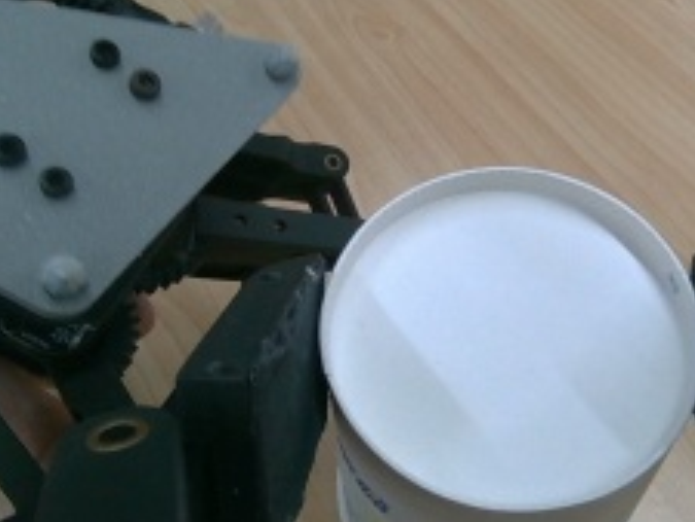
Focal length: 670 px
By how much does the camera's distance to pixel (443, 63) exceed its distance to pixel (50, 47)? Tell me briefly.
Answer:
It's 27.0 cm deeper.
Tell me the distance from the camera to pixel (563, 437). Tell me briefly.
Answer:
7.6 cm.
Please determine how far apart pixel (75, 122) and the topmost cup seen at (511, 344) are. Tell me briefly.
Answer:
~7.9 cm
Q: distance between pixel (563, 437) and pixel (50, 47)? Tell me briefly.
Answer:
Looks like 9.9 cm.
